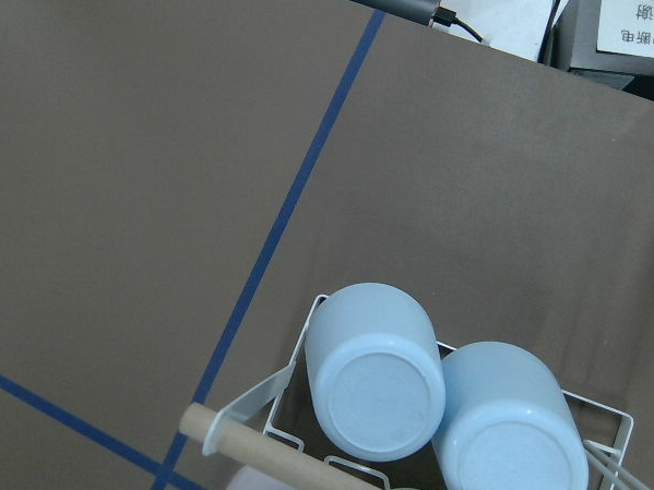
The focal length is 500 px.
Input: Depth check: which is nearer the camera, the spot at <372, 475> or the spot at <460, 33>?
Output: The spot at <372, 475>
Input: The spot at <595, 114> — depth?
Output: Approx. 0.376 metres
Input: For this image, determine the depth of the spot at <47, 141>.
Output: Approx. 0.430 metres
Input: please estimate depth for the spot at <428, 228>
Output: Approx. 0.380 metres
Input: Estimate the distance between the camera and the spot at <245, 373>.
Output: Approx. 0.383 metres
